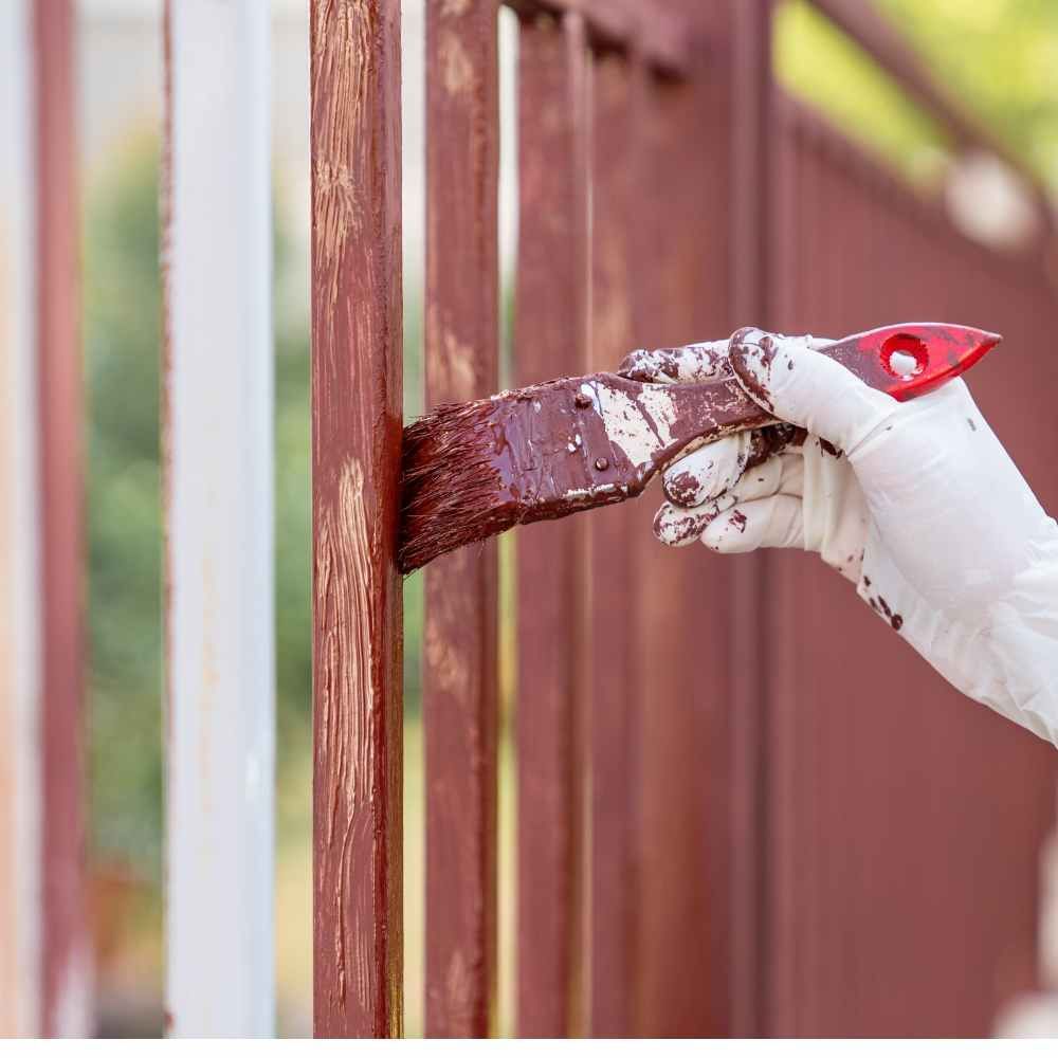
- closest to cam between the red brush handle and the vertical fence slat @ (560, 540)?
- the red brush handle
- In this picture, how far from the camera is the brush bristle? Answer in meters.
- 0.638 m
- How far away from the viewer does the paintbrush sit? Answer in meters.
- 0.637 m
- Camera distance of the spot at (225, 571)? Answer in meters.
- 0.687 m
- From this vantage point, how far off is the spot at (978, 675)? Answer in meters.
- 0.677 m
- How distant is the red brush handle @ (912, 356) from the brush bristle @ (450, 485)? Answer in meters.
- 0.155 m
